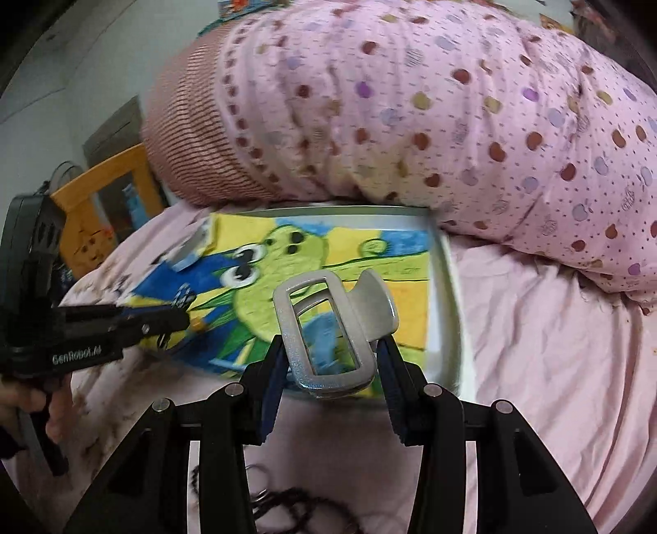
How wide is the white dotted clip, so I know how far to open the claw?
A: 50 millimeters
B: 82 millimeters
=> A: 50 millimeters
